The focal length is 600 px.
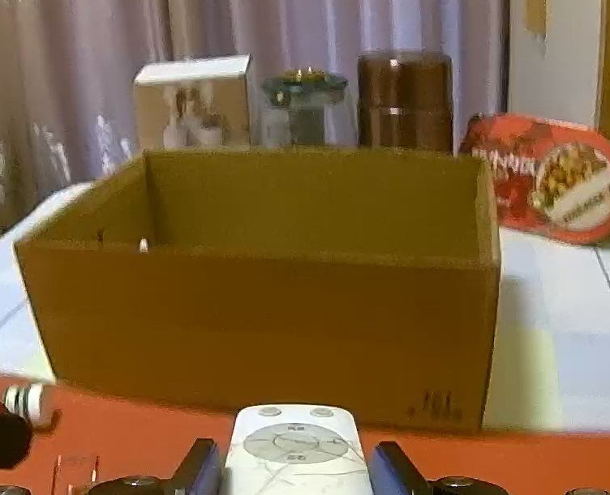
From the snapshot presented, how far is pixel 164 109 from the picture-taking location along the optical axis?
0.675 meters

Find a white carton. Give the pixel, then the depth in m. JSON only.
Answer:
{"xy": [197, 114], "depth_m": 0.678}

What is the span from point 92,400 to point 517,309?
0.371 m

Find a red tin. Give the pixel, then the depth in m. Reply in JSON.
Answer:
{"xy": [550, 187], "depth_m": 0.633}

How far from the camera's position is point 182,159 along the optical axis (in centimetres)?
57.4

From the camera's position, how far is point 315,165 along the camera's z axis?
548 millimetres

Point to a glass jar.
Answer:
[302, 110]

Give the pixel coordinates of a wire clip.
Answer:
[75, 471]

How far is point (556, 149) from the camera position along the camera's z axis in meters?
0.622

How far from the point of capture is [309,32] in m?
1.520

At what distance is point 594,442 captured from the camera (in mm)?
364

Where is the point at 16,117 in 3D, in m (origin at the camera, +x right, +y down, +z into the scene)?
(-0.914, -0.435, 1.758)

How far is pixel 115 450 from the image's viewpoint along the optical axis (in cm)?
38.9

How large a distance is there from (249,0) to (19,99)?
803 millimetres

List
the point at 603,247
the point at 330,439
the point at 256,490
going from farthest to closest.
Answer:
the point at 603,247 > the point at 330,439 > the point at 256,490

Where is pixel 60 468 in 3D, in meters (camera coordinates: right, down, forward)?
(-0.168, 0.149, 0.372)

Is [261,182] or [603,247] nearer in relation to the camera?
[261,182]

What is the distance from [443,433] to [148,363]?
0.212 meters

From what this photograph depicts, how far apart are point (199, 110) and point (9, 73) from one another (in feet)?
4.447

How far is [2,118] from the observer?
5.800 ft

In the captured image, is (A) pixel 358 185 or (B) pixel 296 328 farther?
(A) pixel 358 185

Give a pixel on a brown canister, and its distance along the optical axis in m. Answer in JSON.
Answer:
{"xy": [404, 102], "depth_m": 0.646}
